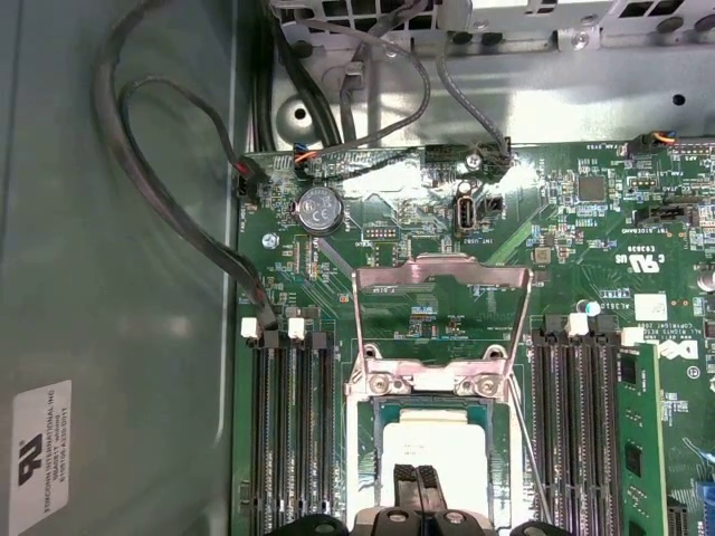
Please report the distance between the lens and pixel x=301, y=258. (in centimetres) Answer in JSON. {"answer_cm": 20}
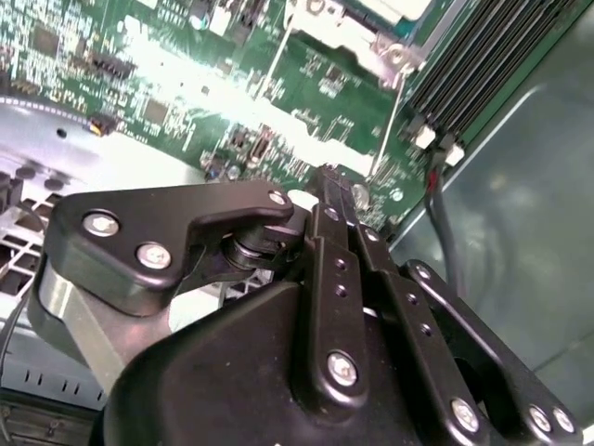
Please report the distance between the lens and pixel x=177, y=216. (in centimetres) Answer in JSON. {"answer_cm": 9}
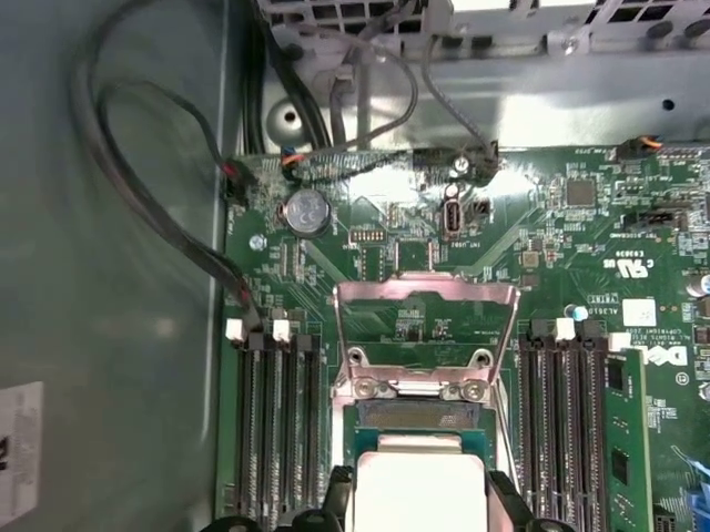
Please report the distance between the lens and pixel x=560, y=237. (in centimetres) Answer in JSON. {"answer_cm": 20}
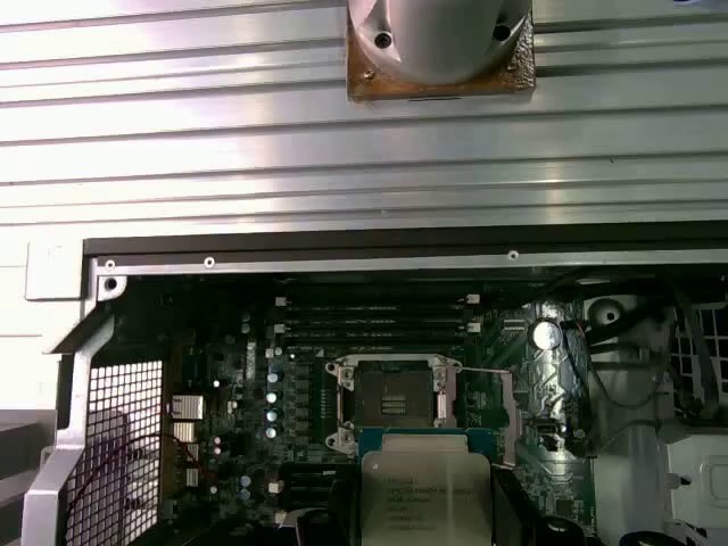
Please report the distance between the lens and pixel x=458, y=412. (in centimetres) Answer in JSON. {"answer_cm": 34}
